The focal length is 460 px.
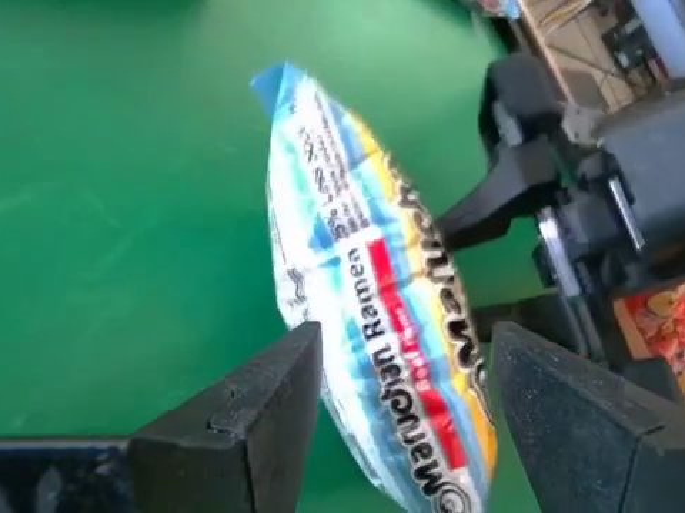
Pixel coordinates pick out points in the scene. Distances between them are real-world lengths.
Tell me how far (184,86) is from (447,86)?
22.1cm

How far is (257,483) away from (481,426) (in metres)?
0.08

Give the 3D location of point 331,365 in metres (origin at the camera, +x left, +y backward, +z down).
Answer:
(0.003, -0.133, 0.031)

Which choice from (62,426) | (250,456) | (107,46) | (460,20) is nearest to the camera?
(250,456)

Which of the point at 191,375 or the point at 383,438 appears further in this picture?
the point at 191,375

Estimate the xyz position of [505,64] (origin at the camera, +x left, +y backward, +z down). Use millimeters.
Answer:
(-75, -209, -88)

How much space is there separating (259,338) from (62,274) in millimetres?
65

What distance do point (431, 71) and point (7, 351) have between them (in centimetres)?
31.3

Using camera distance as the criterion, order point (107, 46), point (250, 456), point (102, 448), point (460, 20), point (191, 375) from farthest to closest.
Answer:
point (460, 20), point (107, 46), point (191, 375), point (250, 456), point (102, 448)

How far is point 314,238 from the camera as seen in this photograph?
136 mm

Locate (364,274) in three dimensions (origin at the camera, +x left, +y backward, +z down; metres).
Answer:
(-0.006, -0.131, 0.005)

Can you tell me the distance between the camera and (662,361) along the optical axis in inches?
6.41

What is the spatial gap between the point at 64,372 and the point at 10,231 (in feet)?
0.14

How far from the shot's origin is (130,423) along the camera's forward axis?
0.13 metres

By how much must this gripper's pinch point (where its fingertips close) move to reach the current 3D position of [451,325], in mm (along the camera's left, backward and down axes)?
(-16, -23, 0)

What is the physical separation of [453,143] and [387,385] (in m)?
0.23

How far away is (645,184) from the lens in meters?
0.14

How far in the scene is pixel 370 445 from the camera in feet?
0.42

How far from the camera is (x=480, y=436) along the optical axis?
0.417 ft

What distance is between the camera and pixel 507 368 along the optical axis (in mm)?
93

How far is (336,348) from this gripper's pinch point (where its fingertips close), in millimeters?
30

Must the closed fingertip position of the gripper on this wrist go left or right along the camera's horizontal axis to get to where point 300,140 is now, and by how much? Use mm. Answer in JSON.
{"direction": "left", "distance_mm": 28}

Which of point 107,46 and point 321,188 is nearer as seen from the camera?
point 321,188

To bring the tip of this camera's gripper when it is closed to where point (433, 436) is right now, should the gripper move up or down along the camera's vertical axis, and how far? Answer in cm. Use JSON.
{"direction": "down", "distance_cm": 2.9}

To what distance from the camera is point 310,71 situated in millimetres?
249

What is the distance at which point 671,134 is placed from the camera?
13.6 centimetres
